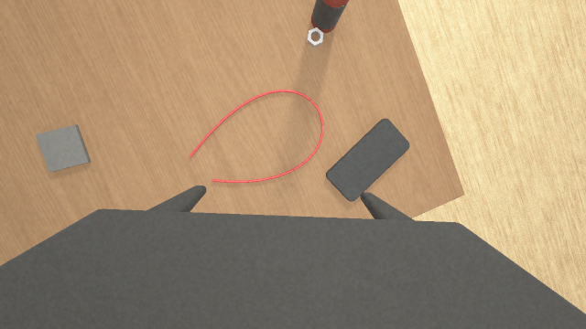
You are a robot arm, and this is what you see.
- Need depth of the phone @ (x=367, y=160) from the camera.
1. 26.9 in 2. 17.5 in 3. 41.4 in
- 2. 17.5 in
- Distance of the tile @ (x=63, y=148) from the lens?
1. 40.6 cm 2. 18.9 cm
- 1. 40.6 cm
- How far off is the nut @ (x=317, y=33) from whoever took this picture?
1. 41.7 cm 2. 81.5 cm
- 1. 41.7 cm
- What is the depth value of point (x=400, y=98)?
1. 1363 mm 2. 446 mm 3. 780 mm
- 2. 446 mm
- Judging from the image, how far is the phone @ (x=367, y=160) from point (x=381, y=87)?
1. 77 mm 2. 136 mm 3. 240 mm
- 2. 136 mm
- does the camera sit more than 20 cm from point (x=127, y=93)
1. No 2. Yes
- 2. Yes
